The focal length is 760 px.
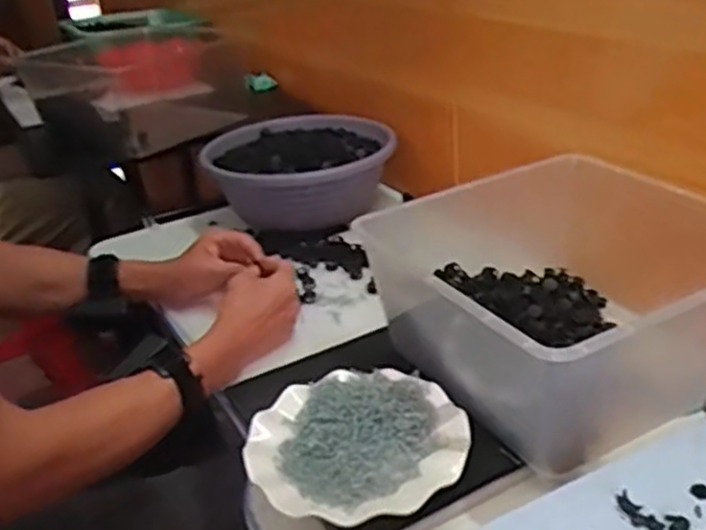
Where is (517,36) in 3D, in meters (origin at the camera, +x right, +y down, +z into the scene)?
(0.205, -0.284, 0.956)

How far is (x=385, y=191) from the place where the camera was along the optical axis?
1.147 m

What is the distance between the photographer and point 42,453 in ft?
1.992

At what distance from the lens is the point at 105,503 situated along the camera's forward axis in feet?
2.538

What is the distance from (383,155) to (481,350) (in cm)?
46.6

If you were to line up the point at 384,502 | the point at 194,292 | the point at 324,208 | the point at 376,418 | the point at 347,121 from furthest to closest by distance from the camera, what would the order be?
1. the point at 347,121
2. the point at 324,208
3. the point at 194,292
4. the point at 376,418
5. the point at 384,502

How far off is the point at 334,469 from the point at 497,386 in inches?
6.15

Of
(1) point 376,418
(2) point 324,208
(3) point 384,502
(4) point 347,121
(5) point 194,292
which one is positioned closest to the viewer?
(3) point 384,502

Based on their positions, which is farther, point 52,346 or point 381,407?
point 52,346

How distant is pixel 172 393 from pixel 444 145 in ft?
1.830

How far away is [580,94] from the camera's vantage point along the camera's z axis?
100.6cm

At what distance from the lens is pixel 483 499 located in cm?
61.6

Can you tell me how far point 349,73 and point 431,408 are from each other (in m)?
1.089

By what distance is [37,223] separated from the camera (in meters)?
1.477

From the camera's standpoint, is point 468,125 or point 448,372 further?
point 468,125

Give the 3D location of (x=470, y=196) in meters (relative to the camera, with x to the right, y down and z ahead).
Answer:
(0.122, -0.071, 0.792)

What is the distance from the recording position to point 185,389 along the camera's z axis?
70.5 centimetres

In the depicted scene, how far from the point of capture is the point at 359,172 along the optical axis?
1075 millimetres

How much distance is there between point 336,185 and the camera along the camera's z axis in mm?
1060

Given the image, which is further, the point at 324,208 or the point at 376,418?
the point at 324,208

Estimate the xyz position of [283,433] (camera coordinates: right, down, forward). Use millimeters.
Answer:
(-62, 150, 679)

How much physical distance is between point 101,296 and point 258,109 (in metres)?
0.619

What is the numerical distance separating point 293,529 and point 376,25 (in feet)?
4.084
